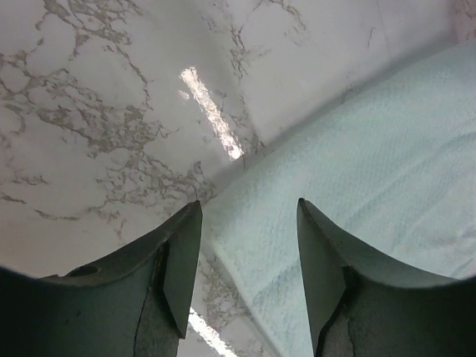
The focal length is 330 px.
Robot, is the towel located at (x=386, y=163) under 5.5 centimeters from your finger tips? Nope
